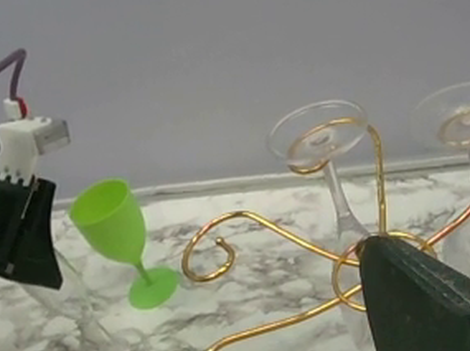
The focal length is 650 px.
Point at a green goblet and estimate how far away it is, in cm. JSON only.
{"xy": [106, 211], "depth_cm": 83.6}
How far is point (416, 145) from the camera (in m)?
0.891
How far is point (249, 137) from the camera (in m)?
0.970
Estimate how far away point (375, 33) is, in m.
0.801
